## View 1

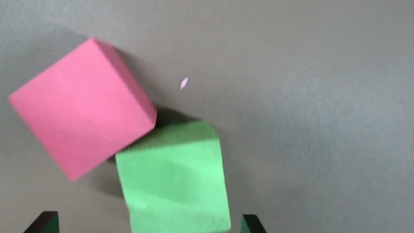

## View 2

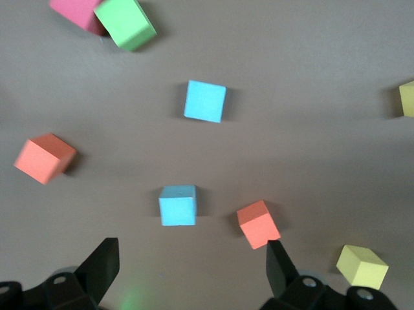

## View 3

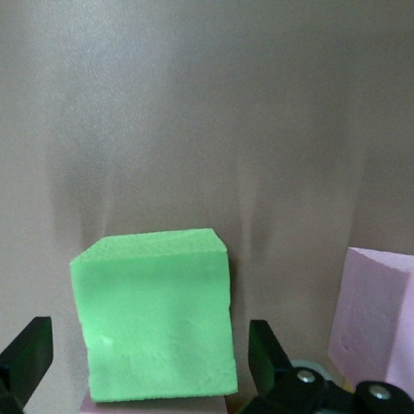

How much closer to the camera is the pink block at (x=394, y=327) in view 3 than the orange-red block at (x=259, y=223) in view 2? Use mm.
348mm
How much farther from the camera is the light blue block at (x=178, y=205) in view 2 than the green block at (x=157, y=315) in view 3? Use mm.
344mm
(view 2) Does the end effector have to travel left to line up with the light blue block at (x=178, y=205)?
yes
